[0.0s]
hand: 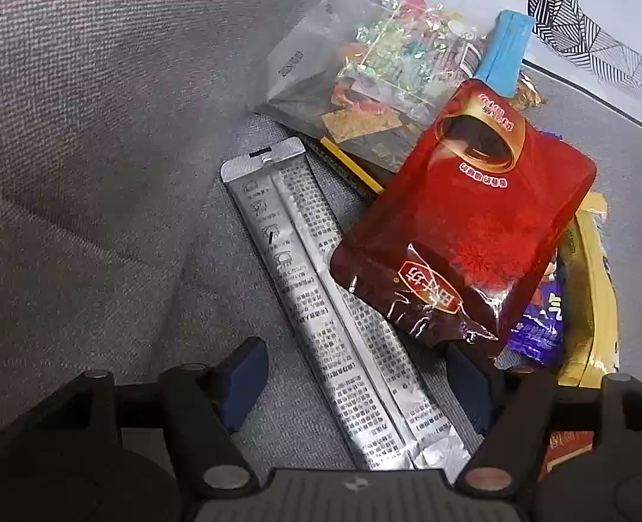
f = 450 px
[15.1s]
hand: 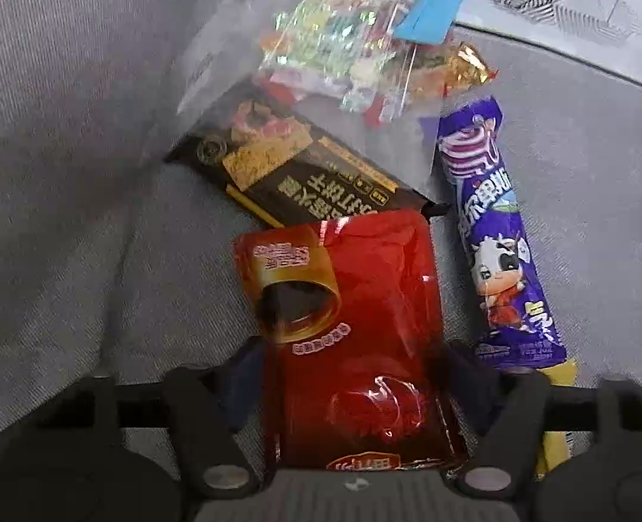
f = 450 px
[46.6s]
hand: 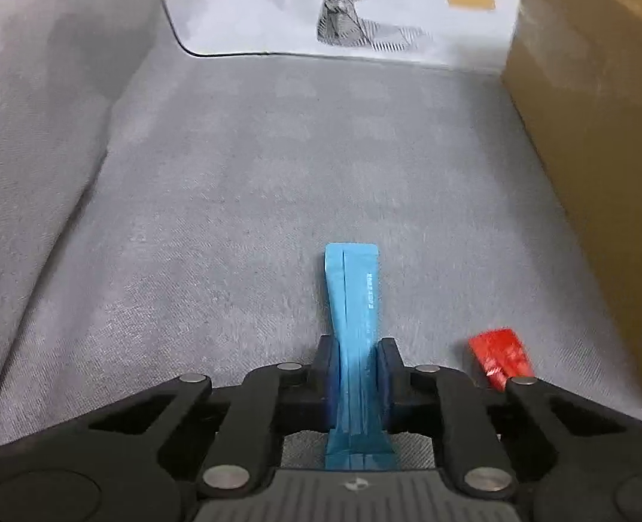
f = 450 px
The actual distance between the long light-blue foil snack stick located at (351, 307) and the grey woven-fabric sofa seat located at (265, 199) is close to 102 mm.
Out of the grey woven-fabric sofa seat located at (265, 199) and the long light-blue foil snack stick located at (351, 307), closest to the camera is the long light-blue foil snack stick.
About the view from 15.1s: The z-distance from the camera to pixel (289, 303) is 147 mm.
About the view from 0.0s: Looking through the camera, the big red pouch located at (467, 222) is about 168 mm away.
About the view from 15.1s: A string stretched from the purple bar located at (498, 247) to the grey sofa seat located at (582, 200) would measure 71 mm.
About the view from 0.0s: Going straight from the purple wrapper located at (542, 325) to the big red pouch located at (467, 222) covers 54 mm.
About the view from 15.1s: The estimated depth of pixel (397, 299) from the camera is 145 mm.
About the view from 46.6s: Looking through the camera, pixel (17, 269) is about 176 mm away.
